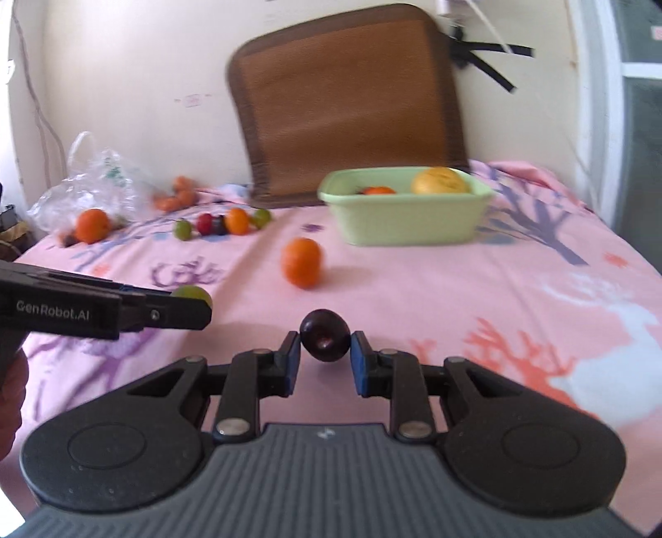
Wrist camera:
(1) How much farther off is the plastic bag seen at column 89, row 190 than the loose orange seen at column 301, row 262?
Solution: 10.8 inches
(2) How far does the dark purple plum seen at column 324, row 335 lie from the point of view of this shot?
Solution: 5.4 inches
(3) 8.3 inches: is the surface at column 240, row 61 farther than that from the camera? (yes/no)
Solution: yes
